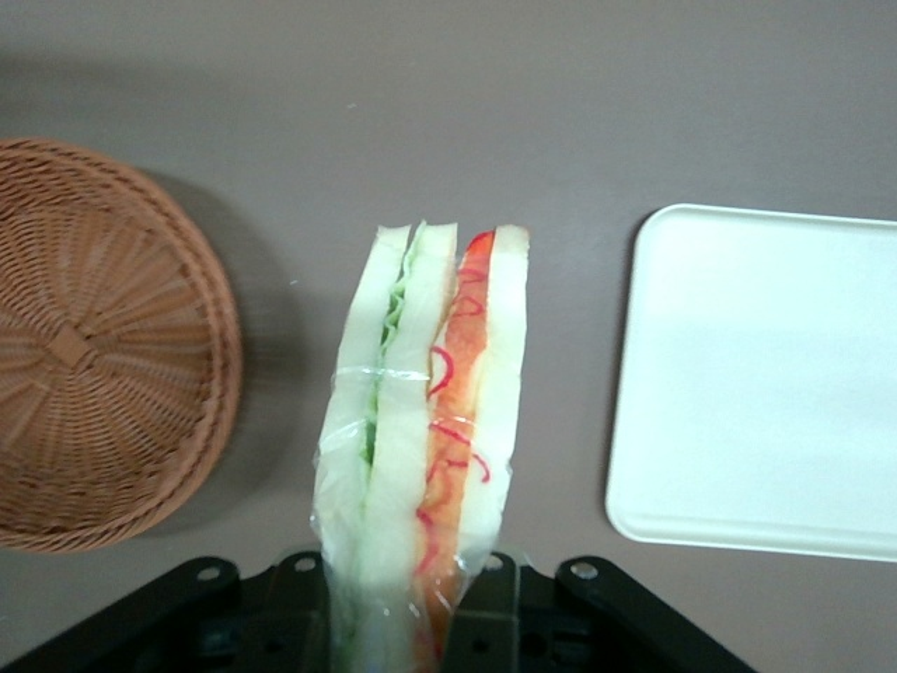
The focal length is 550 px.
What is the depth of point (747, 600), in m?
0.448
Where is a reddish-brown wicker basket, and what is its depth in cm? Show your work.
Pixel: (122, 358)
Endpoints: (121, 164), (121, 539)
Size in pixels = 539 - 164 = 375 px
Actual size ≈ 26.3 cm
Depth = focal length × actual size / size in pixels = 550 × 26.3 / 375 = 38.6 cm
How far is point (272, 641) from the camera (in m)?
0.086
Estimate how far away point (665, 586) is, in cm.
44.8
